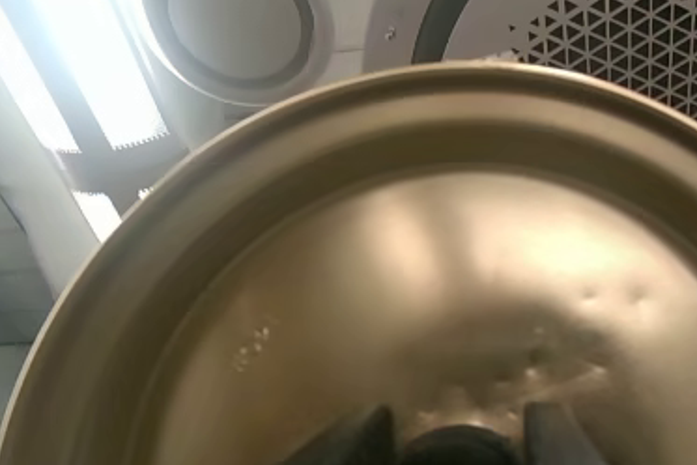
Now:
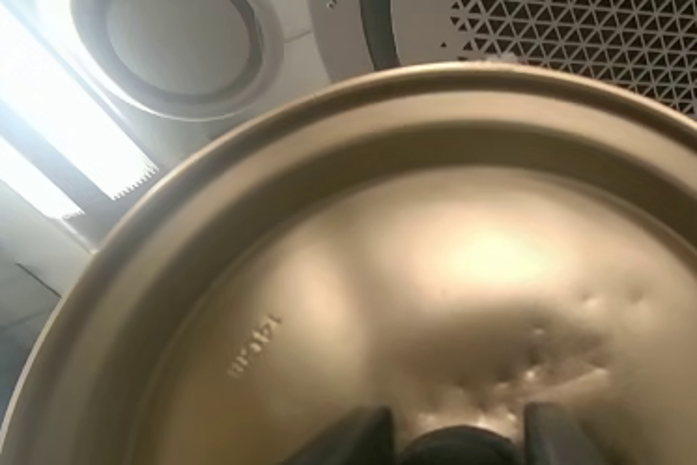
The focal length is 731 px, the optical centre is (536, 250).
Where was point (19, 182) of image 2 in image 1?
[29, 103]
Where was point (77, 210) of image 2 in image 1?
[75, 147]
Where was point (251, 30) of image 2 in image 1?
[304, 34]
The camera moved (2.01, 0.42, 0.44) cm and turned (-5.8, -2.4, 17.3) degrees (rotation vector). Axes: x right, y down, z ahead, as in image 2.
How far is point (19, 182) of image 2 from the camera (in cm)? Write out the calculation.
In image 1: (29, 103)
Lens distortion: too large to triangulate
Depth by eye ≈ 115.2 cm
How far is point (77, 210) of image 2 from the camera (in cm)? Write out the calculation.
In image 1: (75, 147)
Lens distortion: too large to triangulate
Depth by eye ≈ 118.8 cm
